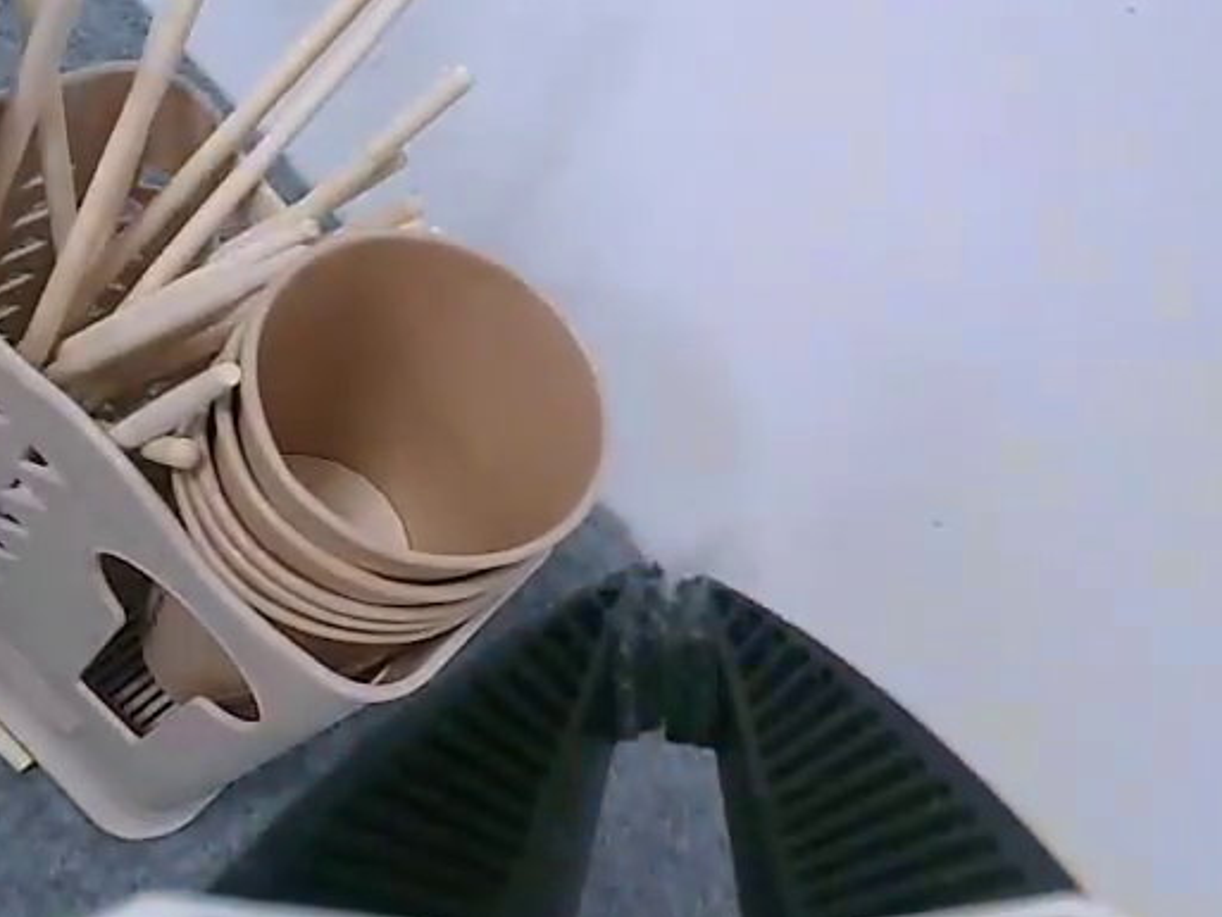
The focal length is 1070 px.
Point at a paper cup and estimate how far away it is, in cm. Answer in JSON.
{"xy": [408, 363], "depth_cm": 25.5}
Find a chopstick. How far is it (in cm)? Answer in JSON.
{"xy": [106, 196], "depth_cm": 24.3}
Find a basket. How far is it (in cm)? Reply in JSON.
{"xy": [79, 546], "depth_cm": 23.2}
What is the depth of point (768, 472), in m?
0.454
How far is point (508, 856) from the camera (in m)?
0.082
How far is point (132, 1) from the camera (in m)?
0.449
